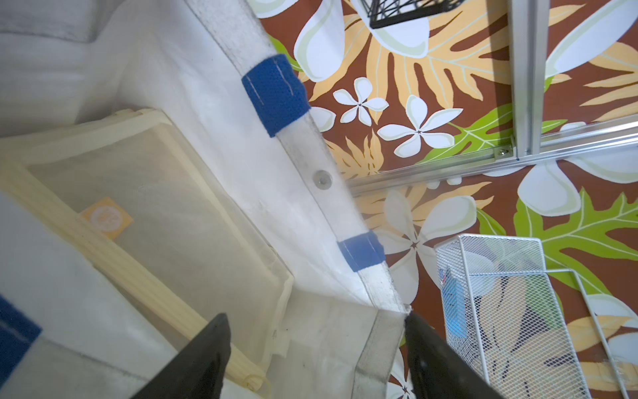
Need depth of the spot at pixel (367,267) from the camera. Reply in plain English.
=> The distance from the camera to the spot at pixel (367,267) is 0.217m.
What is the depth value of the spot at pixel (503,90)? Reply in plain English.
=> The distance from the camera to the spot at pixel (503,90) comes out to 0.335m.
delta depth the spot at pixel (167,114) vs the spot at pixel (122,369)? Reply in plain English.
=> Subtracting the depth of the spot at pixel (122,369) from that of the spot at pixel (167,114) gives 0.096m.
what depth is the spot at pixel (538,270) at
Reply in plain English.
=> The spot at pixel (538,270) is at a depth of 0.322m.
Who's farther from the camera here, the spot at pixel (478,24) or the spot at pixel (533,188)? Reply in plain English.
=> As for the spot at pixel (478,24) and the spot at pixel (533,188), the farther away is the spot at pixel (533,188).
what is distance between the spot at pixel (167,114) and the spot at pixel (478,24)
Reply in plain English.
=> As the crow flies, the spot at pixel (167,114) to the spot at pixel (478,24) is 0.360m.
